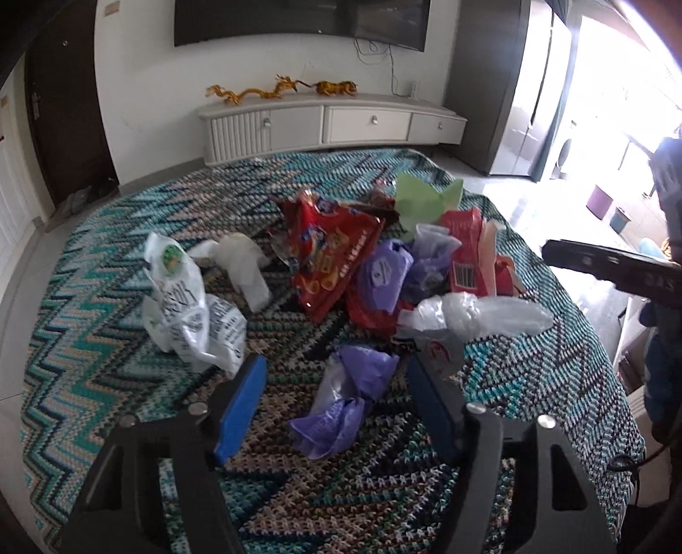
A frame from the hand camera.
Of pixel (290, 210) and pixel (413, 93), the lower depth value goes to pixel (290, 210).
Of pixel (179, 420) and pixel (365, 317), the lower depth value goes to pixel (179, 420).
Of pixel (256, 469) and pixel (167, 388), the lower depth value goes to pixel (256, 469).
The picture puts pixel (118, 278) at a depth of 7.2 in.
Pixel (413, 93) lies at a distance from pixel (256, 469) of about 84.5 in.
In the real scene, pixel (290, 210) and pixel (179, 420) are separated by 5.3 in, point to point.
